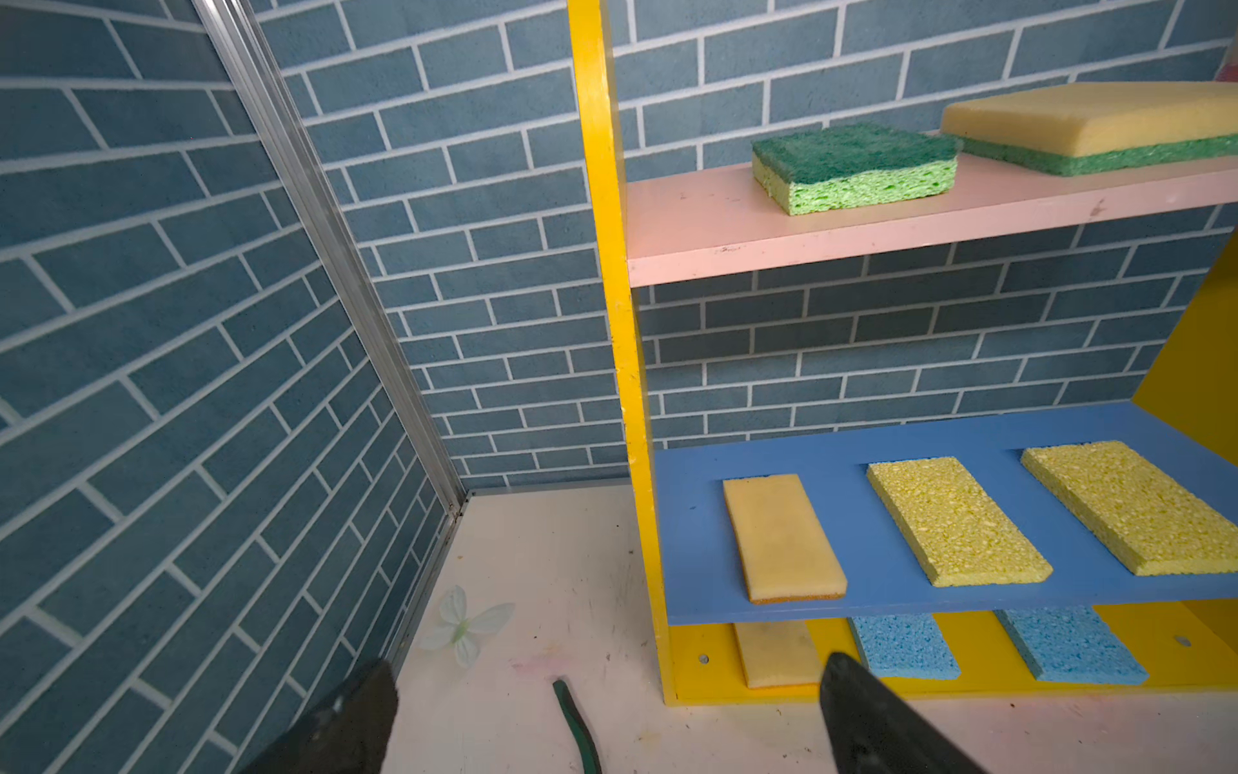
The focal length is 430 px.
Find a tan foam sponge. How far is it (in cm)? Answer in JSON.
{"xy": [793, 568], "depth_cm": 34.3}
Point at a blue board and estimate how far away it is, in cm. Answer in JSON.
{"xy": [887, 584], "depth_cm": 34.1}
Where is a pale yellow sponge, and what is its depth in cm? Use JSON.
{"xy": [969, 544], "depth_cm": 33.9}
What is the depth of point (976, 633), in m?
0.429
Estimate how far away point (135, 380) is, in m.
0.331
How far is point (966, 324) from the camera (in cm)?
54.1
